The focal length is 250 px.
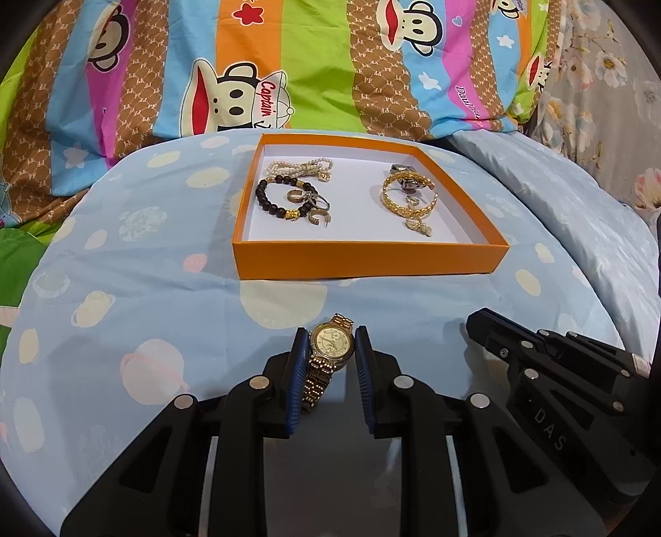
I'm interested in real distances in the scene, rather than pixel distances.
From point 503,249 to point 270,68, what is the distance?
19.26 inches

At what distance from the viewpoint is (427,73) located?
0.460m

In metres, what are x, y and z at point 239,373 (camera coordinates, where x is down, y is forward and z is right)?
(0.055, 0.120, -0.048)

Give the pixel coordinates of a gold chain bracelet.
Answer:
(406, 198)

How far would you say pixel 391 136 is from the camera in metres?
0.465

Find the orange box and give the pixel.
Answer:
[367,260]

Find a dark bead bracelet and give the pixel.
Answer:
(274, 198)

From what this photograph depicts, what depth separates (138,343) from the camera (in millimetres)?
117

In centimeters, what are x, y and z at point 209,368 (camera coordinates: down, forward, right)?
(5.4, 11.8, -6.5)

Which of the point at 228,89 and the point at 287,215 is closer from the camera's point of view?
the point at 287,215

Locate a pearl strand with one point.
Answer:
(299, 167)

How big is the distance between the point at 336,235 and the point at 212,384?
0.460 feet

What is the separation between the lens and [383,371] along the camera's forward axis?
8.4 cm

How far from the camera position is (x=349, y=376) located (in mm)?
127

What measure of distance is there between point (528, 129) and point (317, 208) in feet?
3.866

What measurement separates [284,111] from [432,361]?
1.559ft

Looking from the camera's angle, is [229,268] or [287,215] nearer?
[229,268]

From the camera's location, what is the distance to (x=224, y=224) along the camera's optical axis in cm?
19.7

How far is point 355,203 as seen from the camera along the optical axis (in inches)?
9.34

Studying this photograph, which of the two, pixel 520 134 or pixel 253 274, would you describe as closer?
pixel 253 274

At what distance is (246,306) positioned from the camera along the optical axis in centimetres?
14.8
